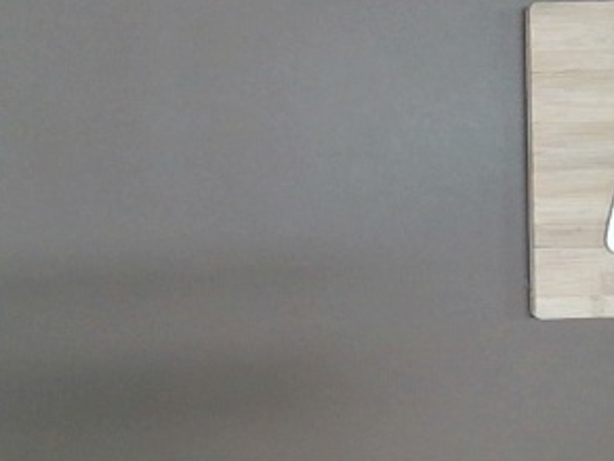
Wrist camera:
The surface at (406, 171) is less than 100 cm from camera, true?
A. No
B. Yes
B.
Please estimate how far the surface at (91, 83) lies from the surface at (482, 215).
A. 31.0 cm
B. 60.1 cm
A.
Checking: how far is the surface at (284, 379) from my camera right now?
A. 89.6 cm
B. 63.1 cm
B.
